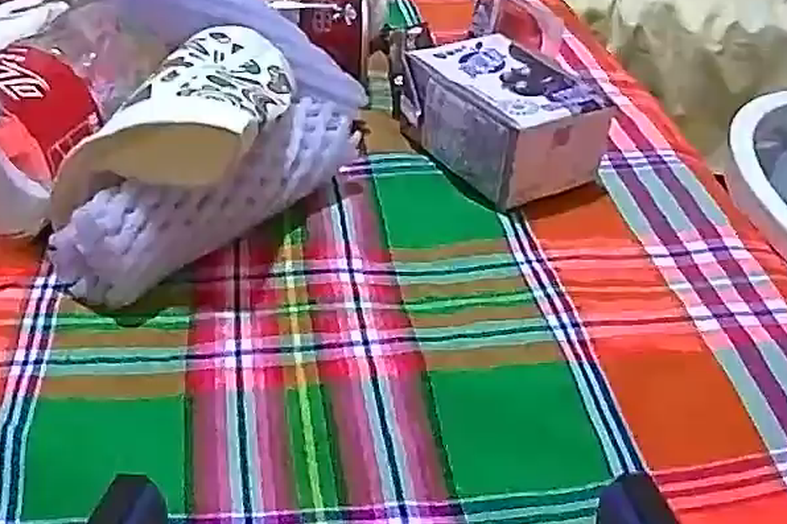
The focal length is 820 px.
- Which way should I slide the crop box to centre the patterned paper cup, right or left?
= left
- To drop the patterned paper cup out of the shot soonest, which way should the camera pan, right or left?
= right
